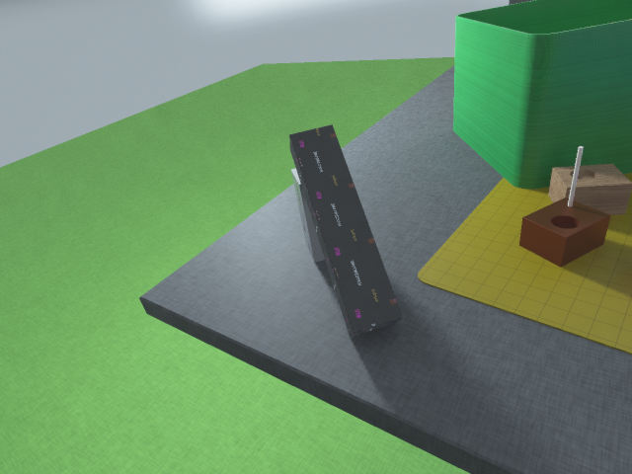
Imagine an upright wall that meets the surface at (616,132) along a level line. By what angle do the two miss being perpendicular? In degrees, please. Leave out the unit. 90
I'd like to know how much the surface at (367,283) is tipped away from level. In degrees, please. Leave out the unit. 39
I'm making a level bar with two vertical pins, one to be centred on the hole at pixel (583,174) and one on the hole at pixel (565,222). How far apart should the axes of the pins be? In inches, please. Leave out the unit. 4.2
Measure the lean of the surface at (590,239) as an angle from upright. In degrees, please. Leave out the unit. 0
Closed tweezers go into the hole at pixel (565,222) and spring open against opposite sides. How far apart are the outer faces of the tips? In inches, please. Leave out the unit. 1.0
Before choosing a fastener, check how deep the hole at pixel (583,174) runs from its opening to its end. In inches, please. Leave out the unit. 0.2
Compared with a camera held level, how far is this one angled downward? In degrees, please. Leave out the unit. 32
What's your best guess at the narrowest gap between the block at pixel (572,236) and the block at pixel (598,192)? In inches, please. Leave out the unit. 0.7
